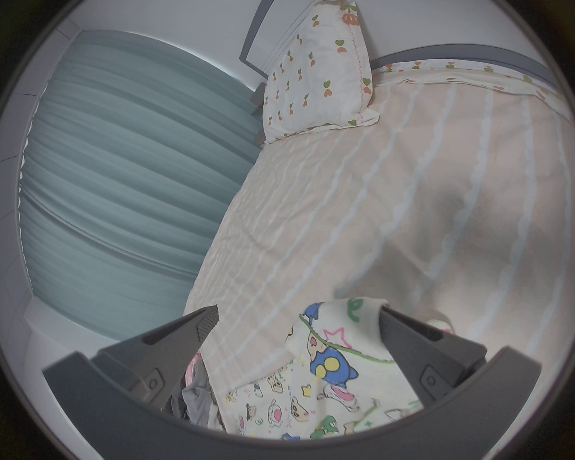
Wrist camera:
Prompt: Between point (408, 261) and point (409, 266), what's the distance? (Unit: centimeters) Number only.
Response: 0.7

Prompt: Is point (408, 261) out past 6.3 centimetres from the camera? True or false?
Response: True

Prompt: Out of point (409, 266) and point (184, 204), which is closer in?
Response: point (409, 266)

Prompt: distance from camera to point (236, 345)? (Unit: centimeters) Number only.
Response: 35.4

